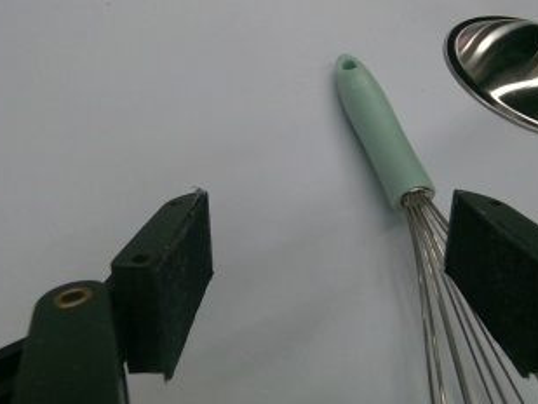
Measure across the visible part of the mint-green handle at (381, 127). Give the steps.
Actual size: about 2.4 cm
Edge pixels: (358, 140), (398, 119)
Size in the image = sqrt((398 - 358)^2 + (140 - 119)^2) = 45 px
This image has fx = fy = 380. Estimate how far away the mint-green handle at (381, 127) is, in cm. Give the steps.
Distance from the camera = focal length * actual size / size in the image = 380 * 2.4 / 45 = 20.3 cm
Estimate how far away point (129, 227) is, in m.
0.180
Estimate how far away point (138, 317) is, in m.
0.069
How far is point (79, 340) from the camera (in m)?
0.056
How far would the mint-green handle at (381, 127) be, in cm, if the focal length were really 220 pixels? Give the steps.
Distance from the camera = focal length * actual size / size in the image = 220 * 2.4 / 45 = 11.7 cm
